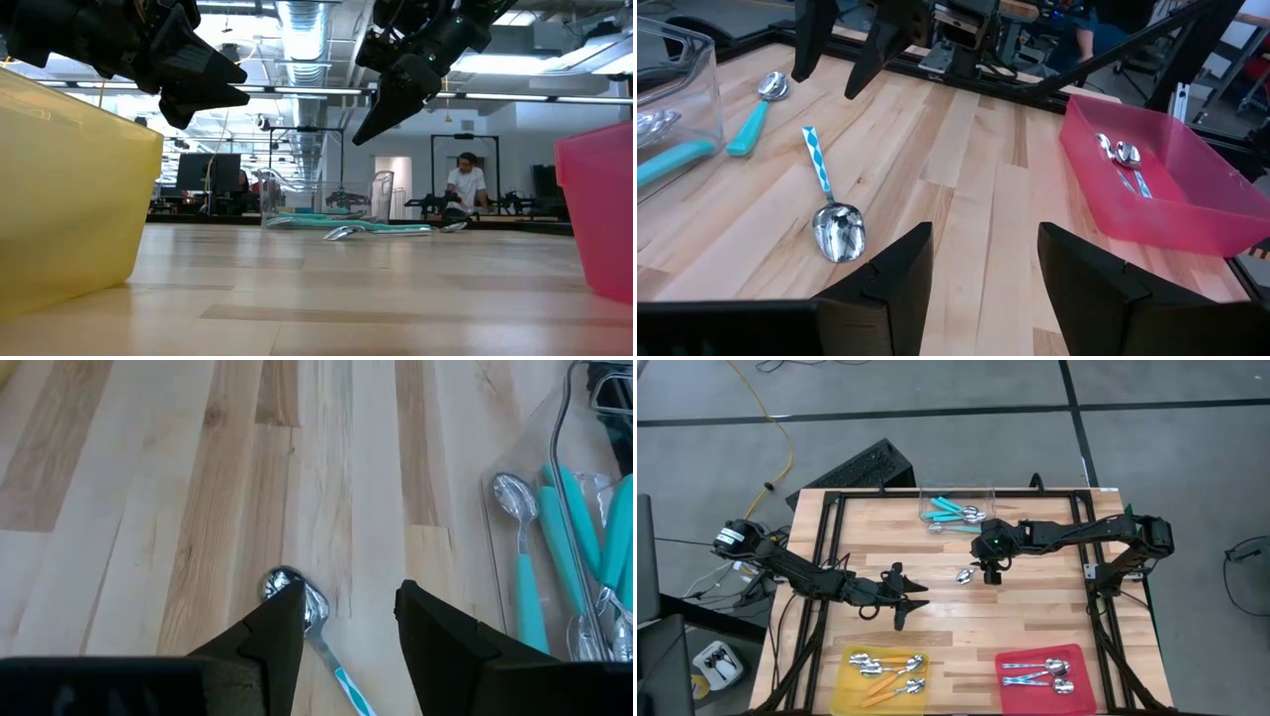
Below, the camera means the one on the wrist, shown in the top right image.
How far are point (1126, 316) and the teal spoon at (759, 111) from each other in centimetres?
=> Approximately 44.2 centimetres.
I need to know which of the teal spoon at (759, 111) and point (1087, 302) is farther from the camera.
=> The teal spoon at (759, 111).
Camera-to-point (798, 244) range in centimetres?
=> Approximately 26.7 centimetres.
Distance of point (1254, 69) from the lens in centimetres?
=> Approximately 356.2 centimetres.
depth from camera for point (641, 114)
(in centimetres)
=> Approximately 30.9 centimetres.
